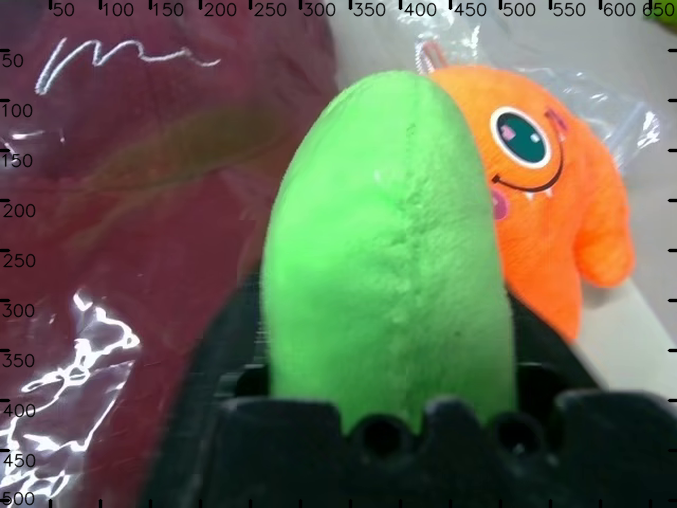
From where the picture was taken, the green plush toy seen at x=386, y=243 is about 0.06 meters away.
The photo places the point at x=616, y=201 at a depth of 0.16 meters.
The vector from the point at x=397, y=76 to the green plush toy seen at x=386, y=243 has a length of 0.03 meters.
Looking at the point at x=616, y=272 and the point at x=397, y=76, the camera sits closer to the point at x=397, y=76.
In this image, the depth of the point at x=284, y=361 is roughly 0.06 meters.
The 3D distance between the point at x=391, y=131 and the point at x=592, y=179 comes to 0.13 meters.
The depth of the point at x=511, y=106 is 0.15 meters.
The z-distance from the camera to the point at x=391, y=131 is 0.07 meters.
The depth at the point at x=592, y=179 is 0.16 meters.
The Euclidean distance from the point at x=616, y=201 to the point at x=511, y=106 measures 0.06 meters.
